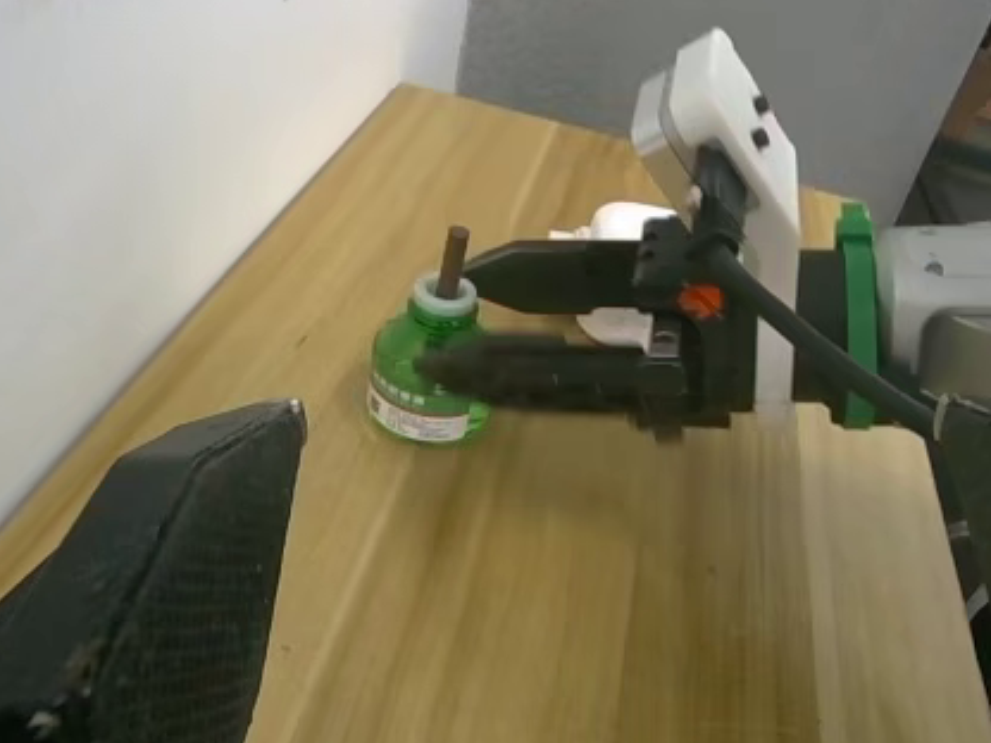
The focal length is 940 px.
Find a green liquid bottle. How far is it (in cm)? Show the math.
Location: (413, 408)
Edge pixels: (416, 283), (430, 444)
Size in the image = √((430 − 416)² + (444 − 283)²) = 162 px
Real size ≈ 5.6 cm
Distance = focal length × real size ÷ size in the image = 940 × 5.6 ÷ 162 = 32.5 cm
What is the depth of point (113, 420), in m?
0.303
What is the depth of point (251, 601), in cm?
8.5
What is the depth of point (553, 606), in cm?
28.1
